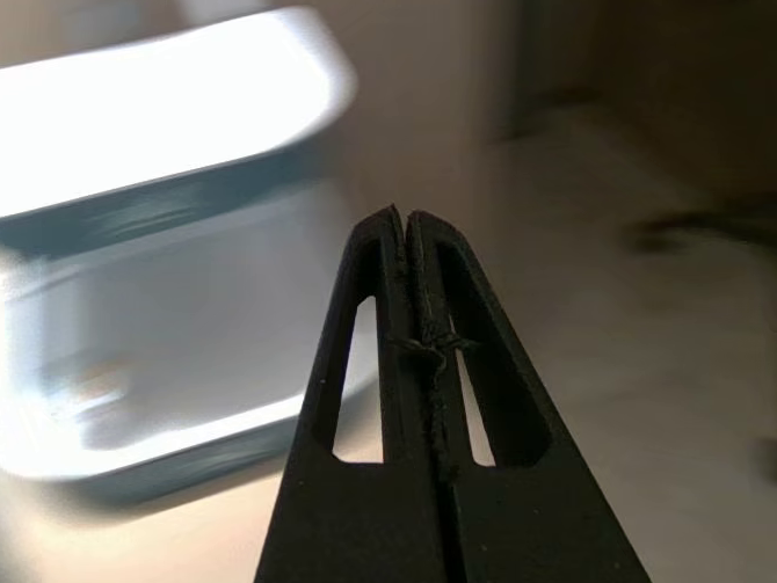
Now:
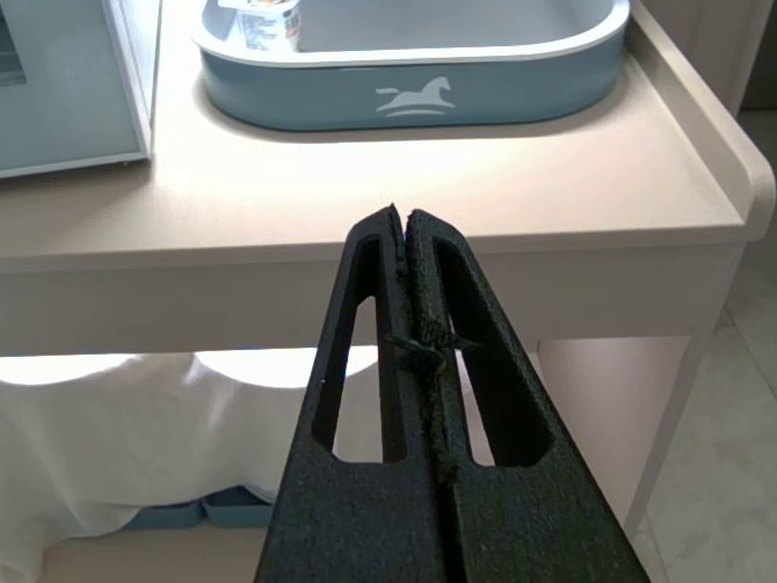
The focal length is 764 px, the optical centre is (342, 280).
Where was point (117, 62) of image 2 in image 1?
out of view
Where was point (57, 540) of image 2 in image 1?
out of view
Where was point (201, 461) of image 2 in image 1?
out of view
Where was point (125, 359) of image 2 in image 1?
out of view
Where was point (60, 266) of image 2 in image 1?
out of view
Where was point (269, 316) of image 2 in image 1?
out of view
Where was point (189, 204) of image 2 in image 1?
out of view
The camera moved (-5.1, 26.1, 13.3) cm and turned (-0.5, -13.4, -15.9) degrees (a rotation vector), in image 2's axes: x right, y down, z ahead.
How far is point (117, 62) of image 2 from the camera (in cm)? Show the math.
Match in image 1: out of view, so can't triangulate
Depth by eye: about 47.6 cm
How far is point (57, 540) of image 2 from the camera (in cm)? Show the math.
Match in image 1: out of view, so can't triangulate
Depth by eye: about 84.7 cm
